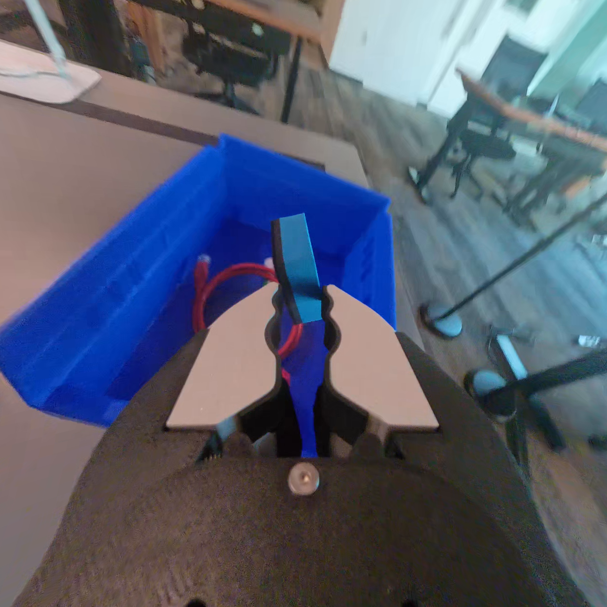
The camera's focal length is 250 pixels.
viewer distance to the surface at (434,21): 330.0 centimetres
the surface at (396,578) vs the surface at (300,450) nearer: The surface at (396,578)
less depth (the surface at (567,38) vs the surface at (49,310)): The surface at (49,310)
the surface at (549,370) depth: 115.2 centimetres
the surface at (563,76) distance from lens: 350.3 centimetres
